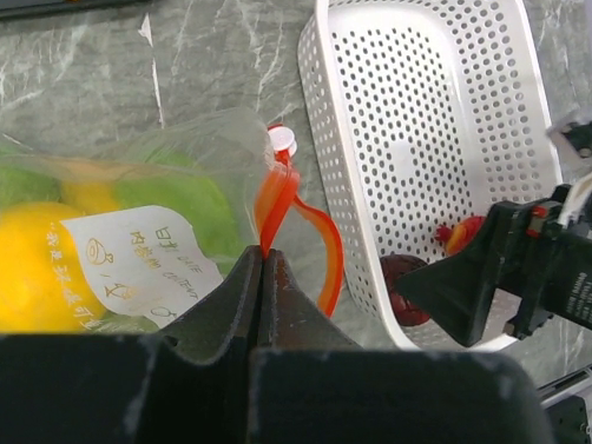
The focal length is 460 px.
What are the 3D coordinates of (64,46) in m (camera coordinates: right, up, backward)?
(-0.174, 0.132, -0.336)

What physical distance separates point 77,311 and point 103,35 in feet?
0.737

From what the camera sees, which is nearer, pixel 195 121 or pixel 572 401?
pixel 195 121

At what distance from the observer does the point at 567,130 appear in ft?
0.962

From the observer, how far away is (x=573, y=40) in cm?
61.5

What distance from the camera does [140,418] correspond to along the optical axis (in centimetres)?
3.5

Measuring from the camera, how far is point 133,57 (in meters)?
0.359

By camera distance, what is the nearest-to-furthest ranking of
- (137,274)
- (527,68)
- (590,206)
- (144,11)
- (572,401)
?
(137,274) → (590,206) → (144,11) → (527,68) → (572,401)

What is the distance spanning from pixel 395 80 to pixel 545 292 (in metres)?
0.260

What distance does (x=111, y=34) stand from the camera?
0.351 m

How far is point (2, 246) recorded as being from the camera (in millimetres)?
233

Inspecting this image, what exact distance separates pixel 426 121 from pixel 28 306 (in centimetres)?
40.3

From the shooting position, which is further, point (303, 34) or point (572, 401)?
point (572, 401)

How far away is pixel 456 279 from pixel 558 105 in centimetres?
40.0

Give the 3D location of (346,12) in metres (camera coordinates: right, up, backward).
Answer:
(0.048, 0.203, -0.438)

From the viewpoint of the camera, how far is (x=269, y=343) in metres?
0.078

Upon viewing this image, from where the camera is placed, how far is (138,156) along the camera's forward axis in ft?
1.152

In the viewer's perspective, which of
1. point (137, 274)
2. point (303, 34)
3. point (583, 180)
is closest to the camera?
point (137, 274)

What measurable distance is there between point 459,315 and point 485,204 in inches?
8.91

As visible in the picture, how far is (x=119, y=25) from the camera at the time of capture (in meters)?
0.354

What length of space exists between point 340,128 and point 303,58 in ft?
0.317

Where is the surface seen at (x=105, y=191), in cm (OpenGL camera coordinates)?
(-12.1, 1.9, -28.9)
